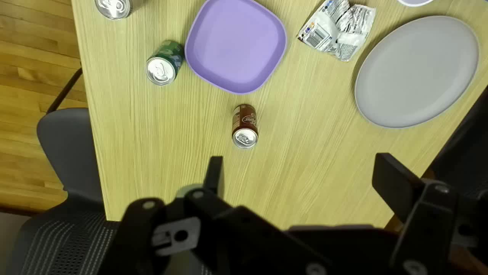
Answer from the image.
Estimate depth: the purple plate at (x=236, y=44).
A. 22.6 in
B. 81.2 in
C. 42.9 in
A
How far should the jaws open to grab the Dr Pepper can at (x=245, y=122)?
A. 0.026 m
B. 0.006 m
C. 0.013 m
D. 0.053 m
D
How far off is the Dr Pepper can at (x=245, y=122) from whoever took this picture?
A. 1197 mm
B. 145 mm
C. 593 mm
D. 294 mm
C
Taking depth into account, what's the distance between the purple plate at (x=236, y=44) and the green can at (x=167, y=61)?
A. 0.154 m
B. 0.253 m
A
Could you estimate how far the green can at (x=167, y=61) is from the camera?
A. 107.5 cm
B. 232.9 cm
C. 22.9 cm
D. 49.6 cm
D
